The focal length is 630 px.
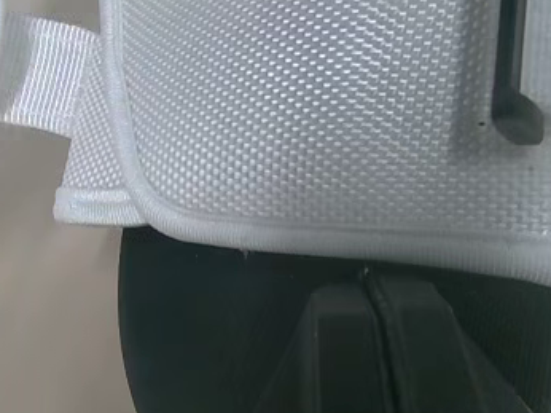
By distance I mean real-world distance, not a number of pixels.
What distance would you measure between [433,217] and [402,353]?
2.5 centimetres

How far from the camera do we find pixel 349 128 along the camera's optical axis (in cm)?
9.0

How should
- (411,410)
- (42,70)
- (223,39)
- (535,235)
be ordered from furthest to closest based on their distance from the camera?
(42,70)
(223,39)
(535,235)
(411,410)

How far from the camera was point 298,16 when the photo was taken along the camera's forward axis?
97 millimetres

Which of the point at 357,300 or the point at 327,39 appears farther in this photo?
the point at 327,39

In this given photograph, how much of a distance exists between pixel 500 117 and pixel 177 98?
5.3 centimetres

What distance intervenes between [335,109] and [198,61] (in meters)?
0.028

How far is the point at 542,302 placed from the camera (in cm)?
8.6

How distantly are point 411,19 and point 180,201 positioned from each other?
44 mm

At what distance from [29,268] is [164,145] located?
3.40 inches

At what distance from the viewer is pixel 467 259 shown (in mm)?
81

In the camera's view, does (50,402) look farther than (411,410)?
Yes

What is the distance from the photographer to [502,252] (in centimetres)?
8.0

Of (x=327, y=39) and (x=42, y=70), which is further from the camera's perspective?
(x=42, y=70)

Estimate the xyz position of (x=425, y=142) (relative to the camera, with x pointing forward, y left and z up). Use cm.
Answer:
(8.5, -2.1, 0.9)

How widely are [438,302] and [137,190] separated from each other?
56 millimetres

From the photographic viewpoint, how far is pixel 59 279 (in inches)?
6.33

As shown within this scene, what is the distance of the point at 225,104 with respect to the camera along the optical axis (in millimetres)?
102

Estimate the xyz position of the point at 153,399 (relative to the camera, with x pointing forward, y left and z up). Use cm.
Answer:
(10.7, 2.1, -3.3)

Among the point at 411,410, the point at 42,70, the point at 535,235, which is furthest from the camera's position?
the point at 42,70

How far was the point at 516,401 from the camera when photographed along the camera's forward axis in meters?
0.061

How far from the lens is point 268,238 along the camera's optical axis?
0.305ft

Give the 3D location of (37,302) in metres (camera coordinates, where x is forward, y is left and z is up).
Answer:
(0.161, 0.060, -0.024)
